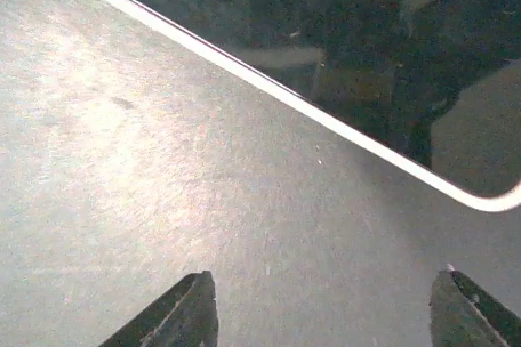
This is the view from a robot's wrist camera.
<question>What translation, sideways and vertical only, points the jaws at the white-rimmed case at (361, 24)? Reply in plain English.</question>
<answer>Just 1.0 centimeters to the right and 4.5 centimeters up.</answer>
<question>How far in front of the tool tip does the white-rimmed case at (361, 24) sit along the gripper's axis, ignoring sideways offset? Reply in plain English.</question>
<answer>It's 6.0 centimeters.</answer>
